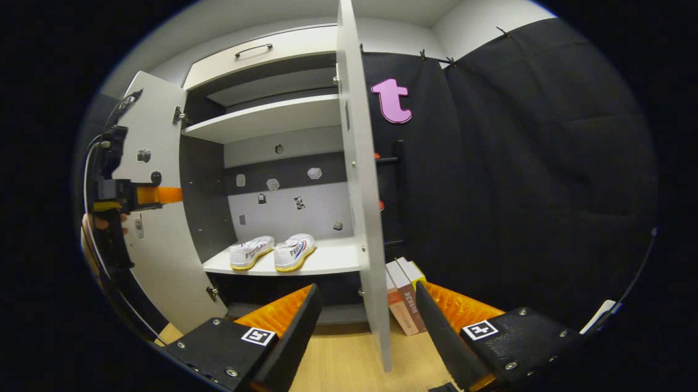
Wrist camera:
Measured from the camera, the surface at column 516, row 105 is 563 mm away.
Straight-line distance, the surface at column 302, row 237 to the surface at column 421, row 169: 644 mm.
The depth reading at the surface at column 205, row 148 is 536 mm.
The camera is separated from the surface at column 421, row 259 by 901 mm.
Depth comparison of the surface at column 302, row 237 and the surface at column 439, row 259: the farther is the surface at column 439, row 259.
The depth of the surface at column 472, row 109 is 805 mm.
